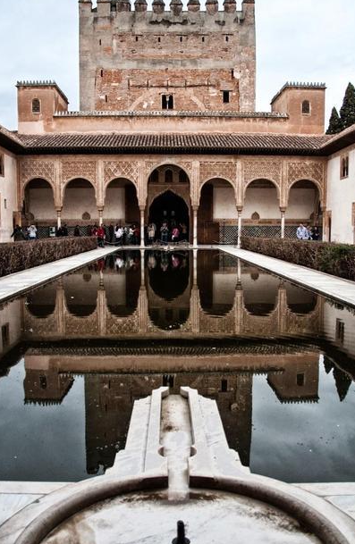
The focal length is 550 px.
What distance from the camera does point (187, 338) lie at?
19.2ft

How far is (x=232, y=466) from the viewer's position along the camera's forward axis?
104 inches

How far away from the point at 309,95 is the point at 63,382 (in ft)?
87.0

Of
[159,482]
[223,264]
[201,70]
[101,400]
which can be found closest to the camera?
[159,482]

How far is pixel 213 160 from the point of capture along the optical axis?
24.9m

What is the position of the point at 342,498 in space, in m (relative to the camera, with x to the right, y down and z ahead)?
(0.73, 1.01, 2.44)

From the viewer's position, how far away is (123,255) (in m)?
20.3

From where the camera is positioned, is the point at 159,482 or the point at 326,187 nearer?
the point at 159,482

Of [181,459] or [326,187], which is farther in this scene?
[326,187]

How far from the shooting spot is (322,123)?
27902 mm

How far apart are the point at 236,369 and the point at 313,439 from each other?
145 centimetres

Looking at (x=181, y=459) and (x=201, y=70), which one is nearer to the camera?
(x=181, y=459)

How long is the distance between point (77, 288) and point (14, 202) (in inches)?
595

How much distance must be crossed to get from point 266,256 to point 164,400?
16.2 m

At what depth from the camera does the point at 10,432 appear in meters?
3.38

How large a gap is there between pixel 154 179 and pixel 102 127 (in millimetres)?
3650

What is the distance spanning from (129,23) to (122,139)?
12.5 m

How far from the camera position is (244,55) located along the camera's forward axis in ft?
110

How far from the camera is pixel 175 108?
33222mm

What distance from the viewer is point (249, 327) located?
654 centimetres

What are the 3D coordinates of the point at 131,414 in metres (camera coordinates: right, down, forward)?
(-0.30, 0.94, 3.57)

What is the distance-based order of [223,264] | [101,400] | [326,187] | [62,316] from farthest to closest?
[326,187] → [223,264] → [62,316] → [101,400]

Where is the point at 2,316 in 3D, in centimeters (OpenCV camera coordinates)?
(-230, 59, 716)
